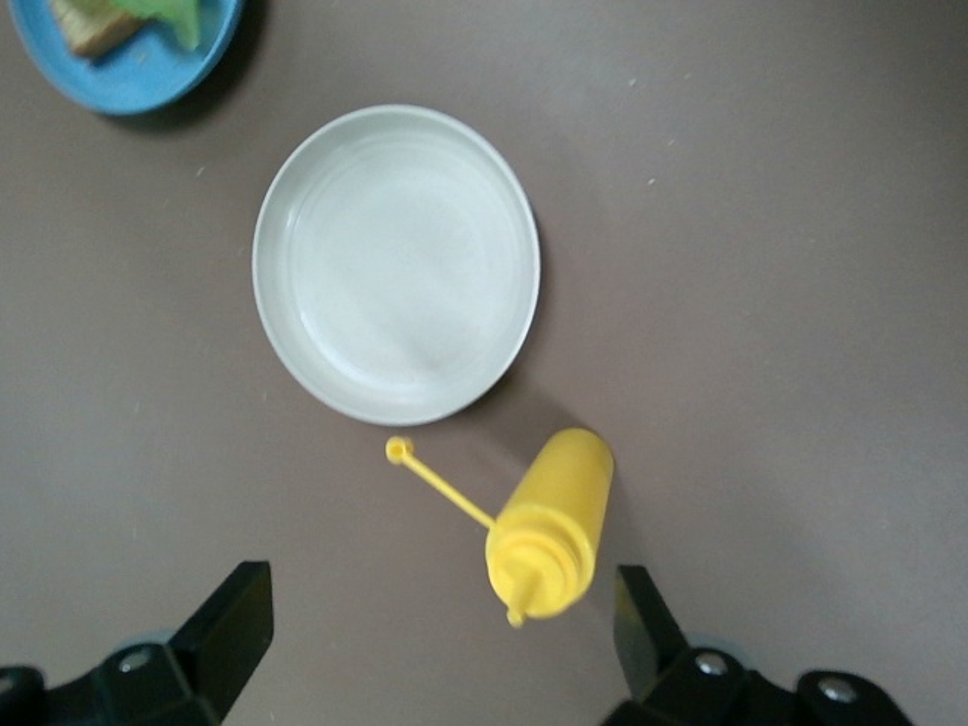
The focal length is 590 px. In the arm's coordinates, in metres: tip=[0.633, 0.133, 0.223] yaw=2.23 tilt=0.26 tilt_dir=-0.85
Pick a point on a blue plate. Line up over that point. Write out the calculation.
Blue plate: pixel (148, 71)
Spot straight below the gripper: (558, 412)
Gap right in the picture ≈ -0.292 m
Gap up in the picture ≈ 0.237 m
Picture right, in the arm's axes = (cos(yaw), sin(yaw)) = (cos(2.23), sin(2.23)) = (-0.612, 0.790)
Picture up, in the arm's axes = (-sin(yaw), cos(yaw)) = (-0.790, -0.612)
Move = gap right × picture right + gap up × picture up = -0.292 × (-0.612, 0.790) + 0.237 × (-0.790, -0.612) = (-0.009, -0.376) m
New position = tip + move = (0.633, 0.133) + (-0.009, -0.376) = (0.624, -0.243) m
Distance to move = √((-0.009)² + (-0.376)²) = 0.376 m
Lined up to begin with (within 0.02 m)? 0.376 ≥ 0.02, so no
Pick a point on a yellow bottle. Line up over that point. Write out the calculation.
Yellow bottle: pixel (546, 533)
Spot straight below the gripper: (558, 412)
Gap right in the picture ≈ 0.015 m (measured parallel to the ground, though from here the point appears left of the landing spot)
Gap up in the picture ≈ -0.019 m
Picture right, in the arm's axes = (cos(yaw), sin(yaw)) = (cos(2.23), sin(2.23)) = (-0.612, 0.790)
Picture up, in the arm's axes = (-sin(yaw), cos(yaw)) = (-0.790, -0.612)
Move = gap right × picture right + gap up × picture up = 0.015 × (-0.612, 0.790) + (-0.019) × (-0.790, -0.612) = (0.006, 0.023) m
New position = tip + move = (0.633, 0.133) + (0.006, 0.023) = (0.639, 0.156) m
Distance to move = √(0.006² + 0.023²) = 0.024 m
Lined up to begin with (within 0.02 m)? 0.024 ≥ 0.02, so no
